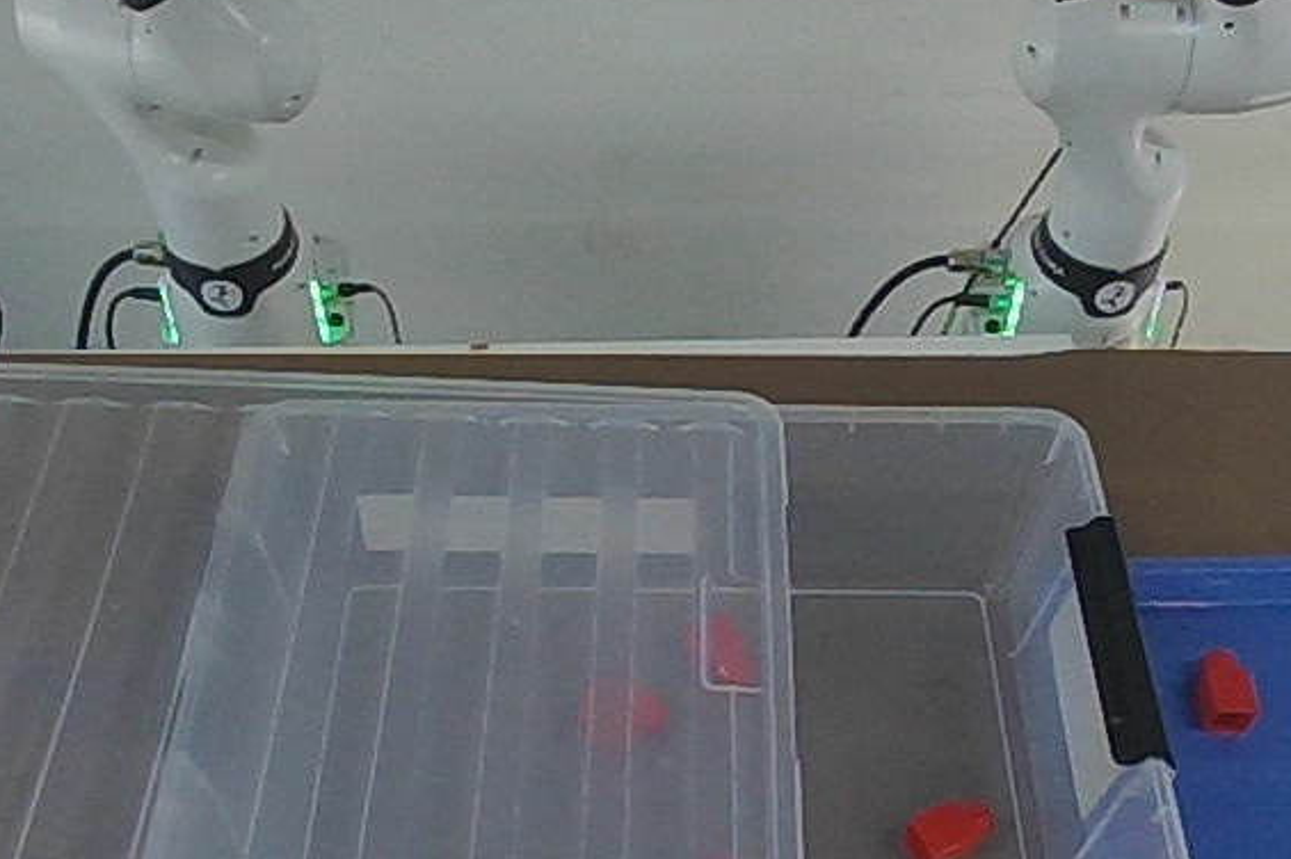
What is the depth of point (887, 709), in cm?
103.7
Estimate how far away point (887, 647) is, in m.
1.070
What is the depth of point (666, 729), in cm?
81.6
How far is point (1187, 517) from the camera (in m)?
1.143
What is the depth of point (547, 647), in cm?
85.3
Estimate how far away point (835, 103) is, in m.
1.767
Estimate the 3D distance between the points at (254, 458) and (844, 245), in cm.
121.6
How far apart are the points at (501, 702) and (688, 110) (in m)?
1.175
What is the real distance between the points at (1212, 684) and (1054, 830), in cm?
17.3
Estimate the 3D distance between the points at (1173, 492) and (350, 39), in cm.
111.1
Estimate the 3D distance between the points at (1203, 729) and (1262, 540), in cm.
20.6
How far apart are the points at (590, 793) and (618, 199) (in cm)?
126.2
